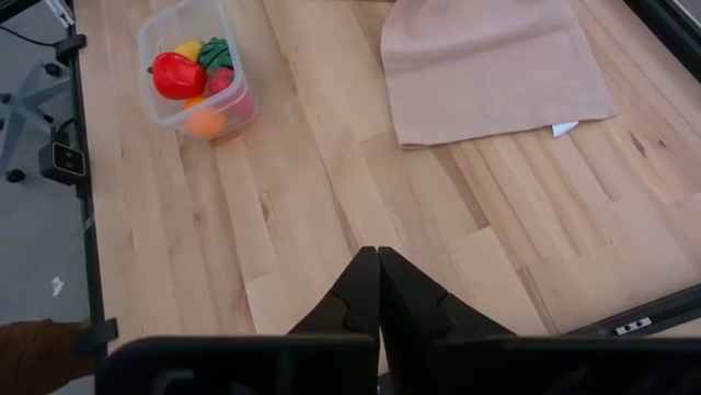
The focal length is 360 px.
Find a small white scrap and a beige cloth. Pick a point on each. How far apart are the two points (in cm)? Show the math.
Small white scrap: at (563, 127), depth ≈ 37.7 cm
Beige cloth: at (493, 71), depth ≈ 41.0 cm
Offset across the image ≈ 9.4 cm
Depth offset = 41.0 − 37.7 = 3.3 cm
Total distance = √(offset across the image² + depth offset²) = √(9.4² + 3.3²) = 10.0 cm
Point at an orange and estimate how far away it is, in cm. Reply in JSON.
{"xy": [205, 122], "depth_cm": 43.0}
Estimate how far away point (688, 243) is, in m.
0.328
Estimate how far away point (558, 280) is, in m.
0.344
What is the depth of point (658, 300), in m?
0.317
